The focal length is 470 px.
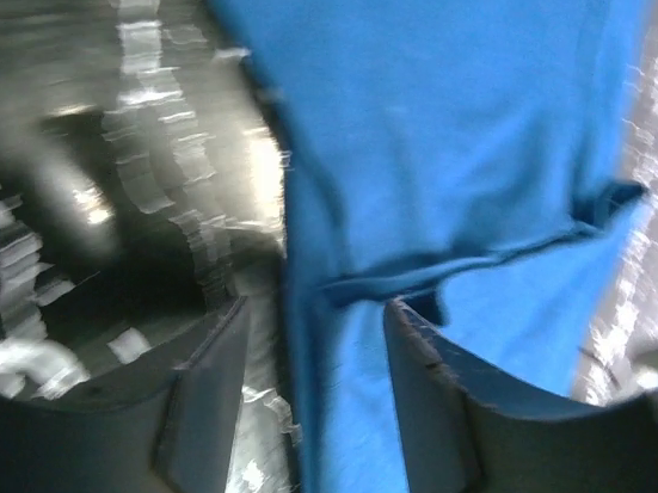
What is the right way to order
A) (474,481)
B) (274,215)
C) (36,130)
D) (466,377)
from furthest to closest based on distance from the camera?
(274,215) → (36,130) → (466,377) → (474,481)

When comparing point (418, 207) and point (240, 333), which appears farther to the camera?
point (418, 207)

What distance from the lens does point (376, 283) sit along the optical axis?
0.566 feet

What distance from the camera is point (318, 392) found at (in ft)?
0.581

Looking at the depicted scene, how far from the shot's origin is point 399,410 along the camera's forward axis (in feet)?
0.405

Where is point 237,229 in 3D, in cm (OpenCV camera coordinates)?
(-2.9, -0.5, 14.6)

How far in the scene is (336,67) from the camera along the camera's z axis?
0.149 m

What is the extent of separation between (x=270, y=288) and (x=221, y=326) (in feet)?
0.158

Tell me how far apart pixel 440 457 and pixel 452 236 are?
0.402ft

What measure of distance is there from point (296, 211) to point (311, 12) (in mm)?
61

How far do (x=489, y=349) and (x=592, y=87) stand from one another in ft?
0.463

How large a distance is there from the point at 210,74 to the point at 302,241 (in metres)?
0.062

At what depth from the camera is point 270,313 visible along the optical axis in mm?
164

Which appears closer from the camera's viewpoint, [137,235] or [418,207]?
[137,235]

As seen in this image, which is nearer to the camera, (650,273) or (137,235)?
(137,235)

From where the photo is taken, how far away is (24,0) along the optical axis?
0.319ft

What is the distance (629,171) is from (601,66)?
10.8cm

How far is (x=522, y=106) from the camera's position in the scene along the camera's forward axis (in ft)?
0.656

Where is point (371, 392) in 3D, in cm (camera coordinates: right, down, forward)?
(1.7, 5.7, 18.2)

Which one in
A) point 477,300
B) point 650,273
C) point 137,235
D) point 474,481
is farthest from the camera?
point 650,273

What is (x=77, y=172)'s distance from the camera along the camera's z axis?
0.113 metres

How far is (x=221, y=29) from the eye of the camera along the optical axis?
4.89 inches

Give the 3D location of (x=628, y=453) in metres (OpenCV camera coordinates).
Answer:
(0.025, 0.017, 0.038)
